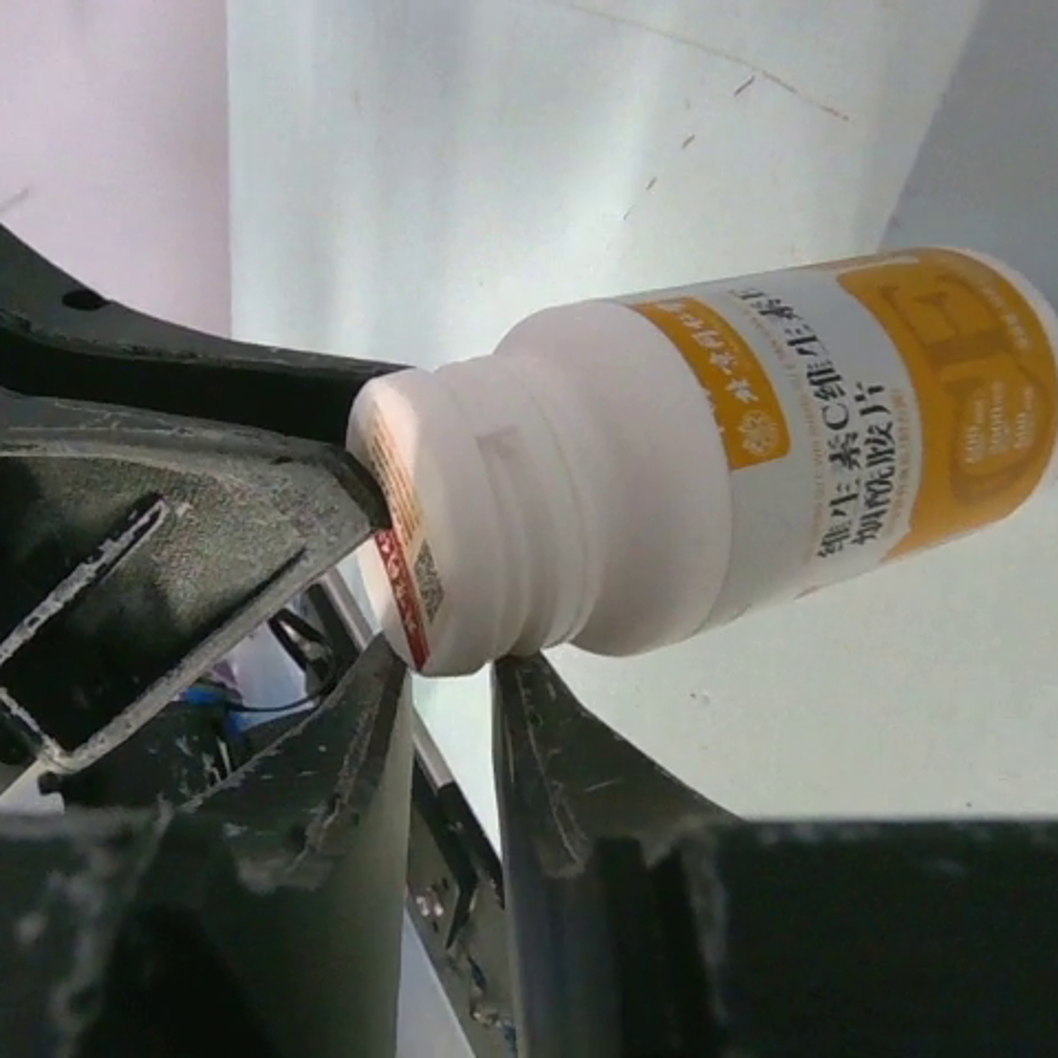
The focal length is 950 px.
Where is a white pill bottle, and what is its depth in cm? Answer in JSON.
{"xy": [708, 441], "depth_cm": 11.4}
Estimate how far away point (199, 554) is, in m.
0.14
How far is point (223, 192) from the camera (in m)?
0.58
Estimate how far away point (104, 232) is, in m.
0.57
